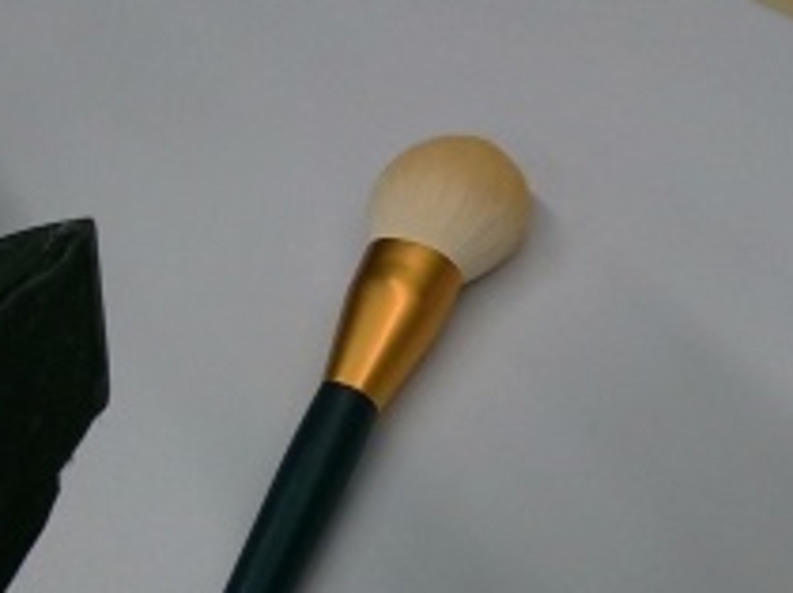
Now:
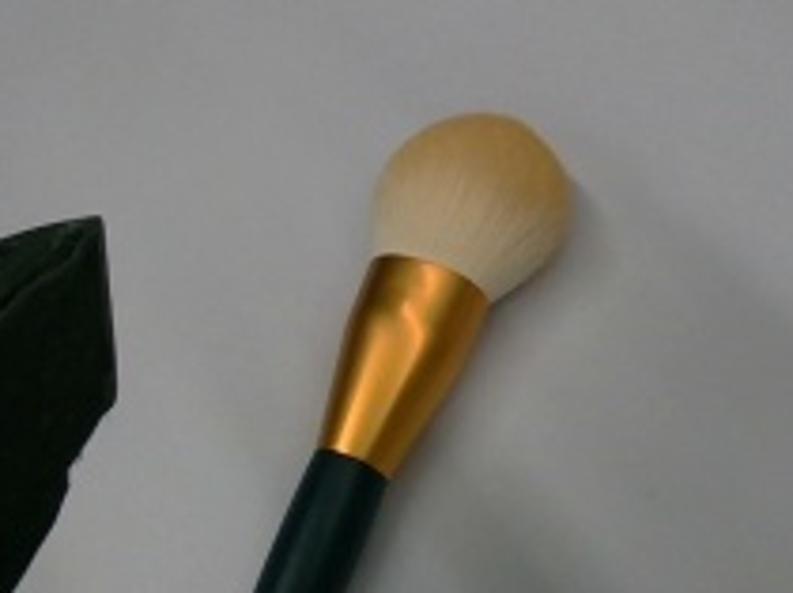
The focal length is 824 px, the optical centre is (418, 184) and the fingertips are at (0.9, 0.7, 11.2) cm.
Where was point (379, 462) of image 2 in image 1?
[372, 394]
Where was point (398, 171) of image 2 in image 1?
[389, 177]
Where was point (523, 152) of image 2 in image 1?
[491, 162]
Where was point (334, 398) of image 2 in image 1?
[336, 343]
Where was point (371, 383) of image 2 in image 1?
[367, 331]
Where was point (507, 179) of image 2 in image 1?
[478, 180]
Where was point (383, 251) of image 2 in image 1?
[378, 236]
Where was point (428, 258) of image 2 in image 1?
[414, 240]
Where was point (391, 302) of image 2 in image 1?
[384, 272]
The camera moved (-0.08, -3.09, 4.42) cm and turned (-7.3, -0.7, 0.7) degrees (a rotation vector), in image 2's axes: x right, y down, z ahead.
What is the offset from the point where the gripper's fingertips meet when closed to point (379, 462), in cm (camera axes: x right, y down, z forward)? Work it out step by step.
Match in image 1: (372, 394)
Lens distortion: small
With the camera's turn undone = (372, 394) rotated by (7.3, 0.7, -0.7) degrees = (385, 286)
Shift in y = 286 − 462 = -176 px
Pixels from centre = 286 − 184 = 102 px
Depth = (focal length × move down − pixels from centre × move ahead) ÷ shift = (824 × (-3.09) − 102 × 4.42) ÷ (-176) = (-2546.16 − 450.84) ÷ (-176) = -2997 ÷ (-176) = 17.0 cm
Right of the camera = (x − centre x) × depth ÷ focal length = (379 − 418) × 17.0 ÷ 824 = -0.8 cm
Down from the camera = (y − centre y) × depth ÷ focal length = (462 − 184) × 17.0 ÷ 824 = 5.7 cm
From the fingertips = (right, down, depth) − fingertips = (-0.8, 5.7, 17.0) − (0.9, 0.7, 11.2) = (-1.7, 5.0, 5.8) cm
Would the fingertips close on that exact spot? no
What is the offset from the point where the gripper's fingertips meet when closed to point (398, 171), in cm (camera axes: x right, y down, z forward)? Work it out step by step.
Match in image 1: (389, 177)
Lens distortion: small
With the camera's turn undone = (389, 177) rotated by (7.3, 0.7, -0.7) degrees = (398, 72)
Shift in y = 72 − 171 = -99 px
Pixels from centre = 72 − 184 = -112 px
Depth = (focal length × move down − pixels from centre × move ahead) ÷ shift = (824 × (-3.09) − (-112) × 4.42) ÷ (-99) = (-2546.16 − (-495.04)) ÷ (-99) = -2051.12 ÷ (-99) = 20.7 cm
Right of the camera = (x − centre x) × depth ÷ focal length = (398 − 418) × 20.7 ÷ 824 = -0.5 cm
Down from the camera = (y − centre y) × depth ÷ focal length = (171 − 184) × 20.7 ÷ 824 = -0.3 cm
From the fingertips = (right, down, depth) − fingertips = (-0.5, -0.3, 20.7) − (0.9, 0.7, 11.2) = (-1.4, -1.0, 9.5) cm
Would the fingertips close on that exact spot? no
